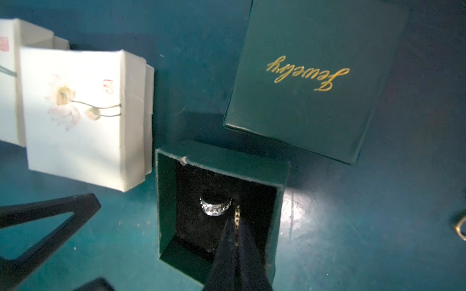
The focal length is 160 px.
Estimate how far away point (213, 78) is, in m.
0.128
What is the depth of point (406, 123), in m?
0.107
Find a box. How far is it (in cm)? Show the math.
Location: (319, 51)
Endpoints: (244, 45), (383, 86)
Apparent span = √((383 - 244)² + (86 - 45)²) = 145 px
Physical span ≈ 8.1 cm
Depth = focal length · physical span / apparent span = 160 · 8.1 / 145 = 8.9 cm
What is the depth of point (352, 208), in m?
0.120
